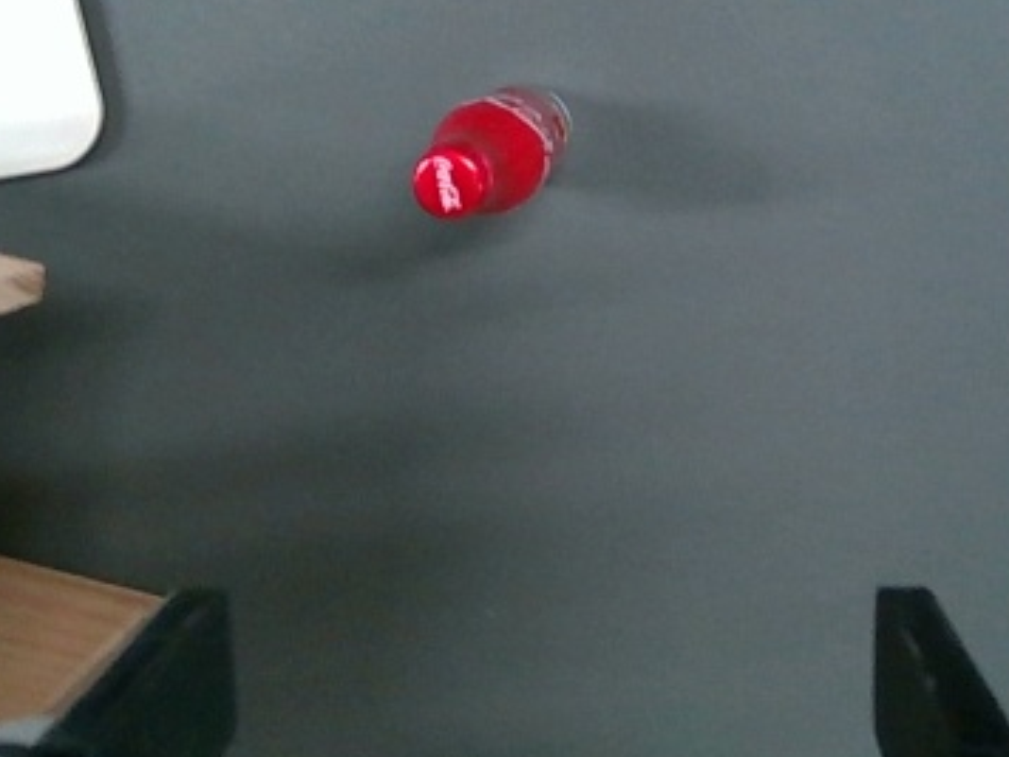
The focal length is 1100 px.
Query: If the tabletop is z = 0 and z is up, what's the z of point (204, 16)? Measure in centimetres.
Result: 0.0 cm
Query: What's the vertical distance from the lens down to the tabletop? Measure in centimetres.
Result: 59.1 cm
